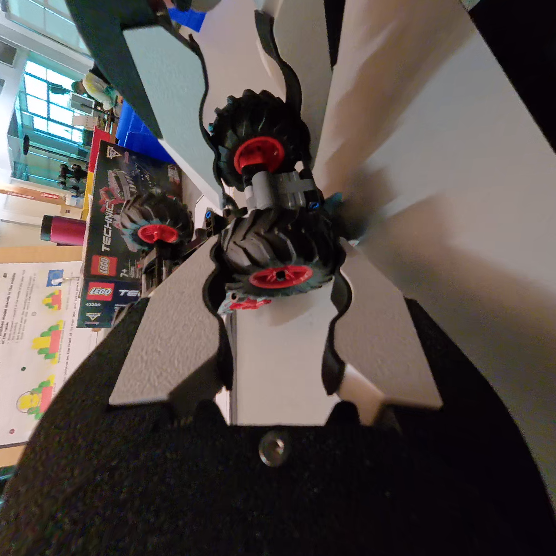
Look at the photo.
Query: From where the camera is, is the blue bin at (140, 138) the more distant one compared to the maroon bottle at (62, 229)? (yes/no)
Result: no
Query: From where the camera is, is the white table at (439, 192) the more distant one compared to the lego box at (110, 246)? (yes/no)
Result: no
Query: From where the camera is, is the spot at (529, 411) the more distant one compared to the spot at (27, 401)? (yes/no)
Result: no
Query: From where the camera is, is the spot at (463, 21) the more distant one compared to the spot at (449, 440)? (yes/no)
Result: yes
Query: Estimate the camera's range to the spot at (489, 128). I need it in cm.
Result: around 12.4 centimeters
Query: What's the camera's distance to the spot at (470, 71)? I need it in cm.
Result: around 13.2 centimeters
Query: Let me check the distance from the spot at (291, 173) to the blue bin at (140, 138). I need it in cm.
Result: around 46.4 centimeters
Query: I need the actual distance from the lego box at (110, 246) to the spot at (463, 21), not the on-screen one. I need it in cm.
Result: around 44.5 centimeters
